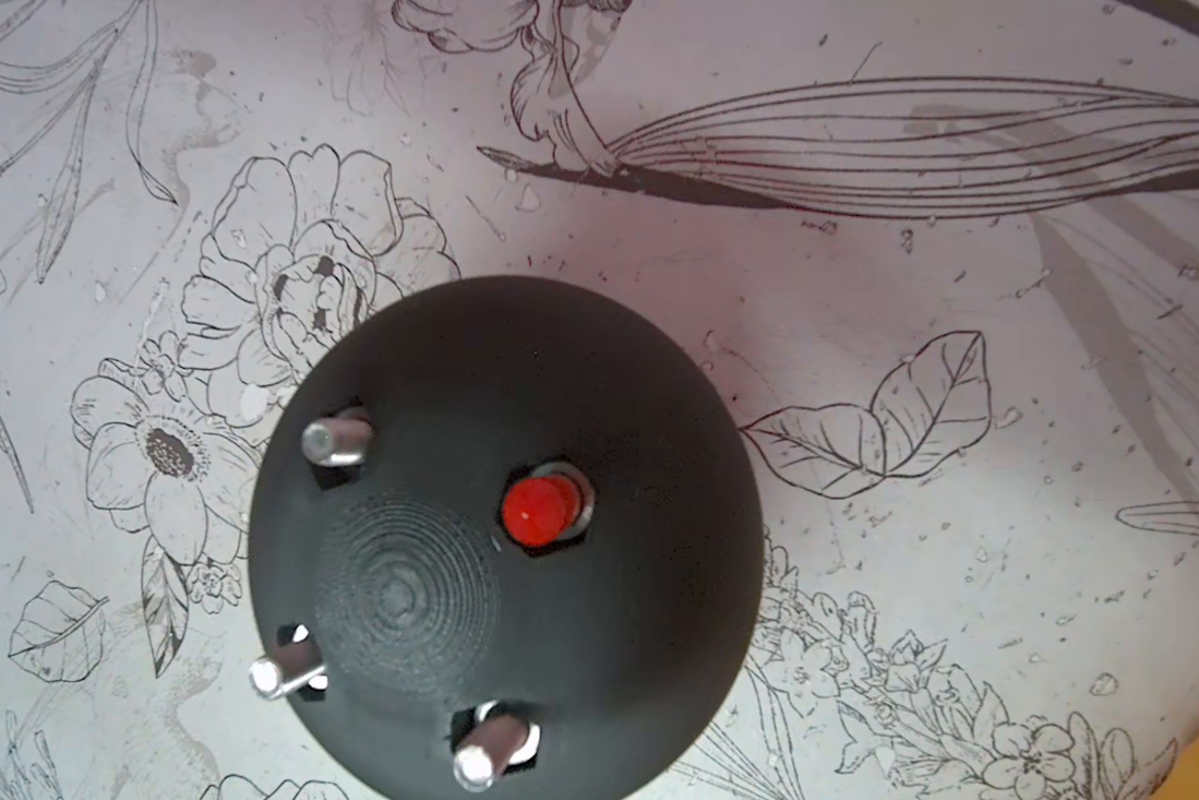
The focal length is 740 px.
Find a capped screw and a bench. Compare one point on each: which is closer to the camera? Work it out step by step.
Capped screw: at (543, 510), depth ~ 11.2 cm
Bench: at (961, 351), depth ~ 20.2 cm
Depths: 11.2 < 20.2
Answer: capped screw
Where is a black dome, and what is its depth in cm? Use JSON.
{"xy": [621, 634], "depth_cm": 12.4}
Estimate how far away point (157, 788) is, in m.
0.29
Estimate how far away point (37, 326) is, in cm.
29.5
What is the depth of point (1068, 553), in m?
0.20
